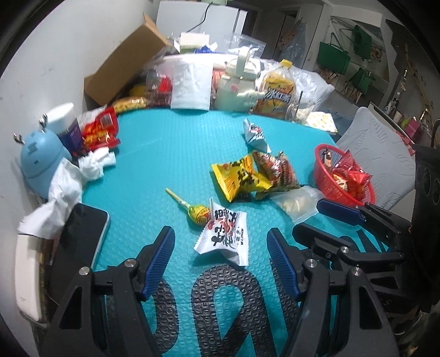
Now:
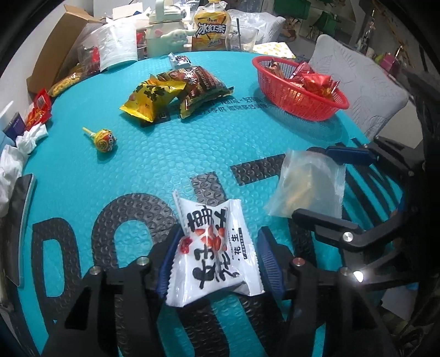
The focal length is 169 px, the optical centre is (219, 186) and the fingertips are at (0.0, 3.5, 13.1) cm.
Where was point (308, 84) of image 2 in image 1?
[350, 181]
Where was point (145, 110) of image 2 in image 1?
[230, 187]
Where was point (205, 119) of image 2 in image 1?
[274, 205]
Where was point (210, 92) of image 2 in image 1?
[285, 186]
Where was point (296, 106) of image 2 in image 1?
[337, 199]
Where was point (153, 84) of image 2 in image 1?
[247, 170]
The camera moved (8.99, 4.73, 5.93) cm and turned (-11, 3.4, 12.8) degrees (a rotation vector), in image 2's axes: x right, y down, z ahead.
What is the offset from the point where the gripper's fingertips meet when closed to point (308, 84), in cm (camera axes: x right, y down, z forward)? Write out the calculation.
Match in image 1: (350, 181)
Lens distortion: too large to triangulate
Estimated depth ≈ 20.9 cm
Right of the camera ≈ 14.4 cm
Down from the camera ≈ -16.4 cm
From the fingertips = (right, down, depth) - fingertips = (14.4, -16.4, 20.9) - (0.0, 3.5, 13.1) = (14.4, -19.9, 7.8) cm
Would the fingertips close on that exact spot? no
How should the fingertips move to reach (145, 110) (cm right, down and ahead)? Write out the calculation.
Match in image 1: (230, 187)
Lens distortion: too large to triangulate
Estimated depth ≈ 17.2 cm
Right of the camera ≈ -8.7 cm
Down from the camera ≈ -9.0 cm
From the fingertips = (right, down, depth) - fingertips = (-8.7, -9.0, 17.2) - (0.0, 3.5, 13.1) = (-8.7, -12.5, 4.1) cm
Would the fingertips close on that exact spot? no
